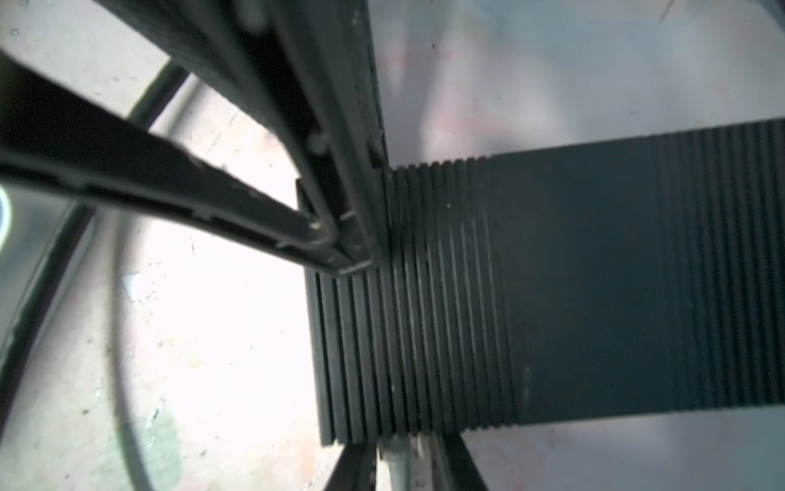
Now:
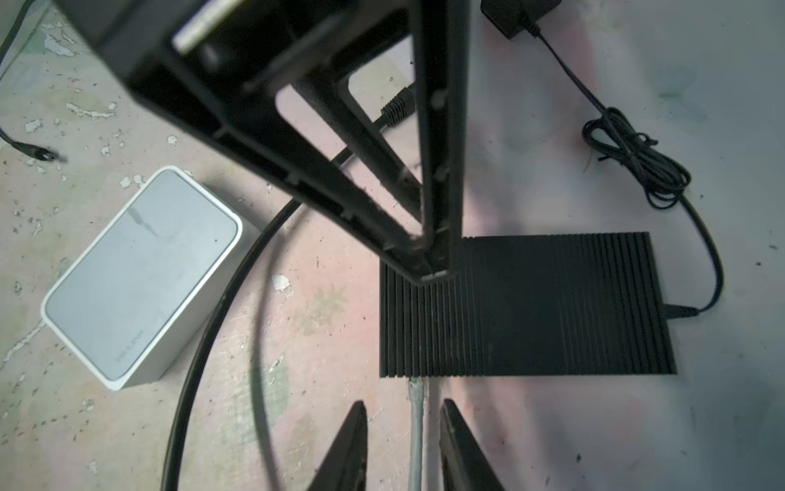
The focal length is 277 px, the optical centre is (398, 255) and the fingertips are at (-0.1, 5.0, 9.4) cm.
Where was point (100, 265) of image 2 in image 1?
out of view
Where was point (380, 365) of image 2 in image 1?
[319, 420]
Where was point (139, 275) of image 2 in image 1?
out of view
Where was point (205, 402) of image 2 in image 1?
[59, 479]
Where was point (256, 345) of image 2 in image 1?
[119, 391]
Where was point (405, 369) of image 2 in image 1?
[367, 424]
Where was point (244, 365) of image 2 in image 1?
[106, 421]
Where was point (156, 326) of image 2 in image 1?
out of view
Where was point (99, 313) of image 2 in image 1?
out of view
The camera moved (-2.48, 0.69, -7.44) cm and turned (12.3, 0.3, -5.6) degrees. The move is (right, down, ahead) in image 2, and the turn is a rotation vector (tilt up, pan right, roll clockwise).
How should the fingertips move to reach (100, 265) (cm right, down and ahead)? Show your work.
Same point in image 1: out of view, so can't triangulate
Depth: about 15.5 cm
Right of the camera = (x - centre x) * depth / focal length = (100 - 398) * 15.5 / 277 = -16.7 cm
Down from the camera = (y - centre y) * depth / focal length = (265 - 255) * 15.5 / 277 = 0.6 cm
From the fingertips = (right, down, depth) - fingertips = (-16.7, 0.6, 15.5) - (-0.1, 5.0, 9.4) = (-16.6, -4.4, 6.1) cm
Between the fingers? no
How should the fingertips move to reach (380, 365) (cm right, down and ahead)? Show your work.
Same point in image 1: (319, 420)
Lens distortion: small
With the camera's turn undone = (319, 420) rotated by (-12.3, -0.3, 5.6) degrees = (282, 503)
Parallax in y = 503 - 365 = 138 px
Pixels from centre = 503 - 255 = 248 px
Depth = (focal length * move down - pixels from centre * move ahead) / parallax = (277 * 0.69 - 248 * (-7.44)) / 138 = (191.13 - (-1845.12)) / 138 = 2036.25 / 138 = 14.8 cm
Right of the camera: about -1.0 cm
Down from the camera: about 5.4 cm
From the fingertips = (right, down, depth) - fingertips = (-1.0, 5.4, 14.8) - (-0.1, 5.0, 9.4) = (-0.9, 0.4, 5.4) cm
Between the fingers? no
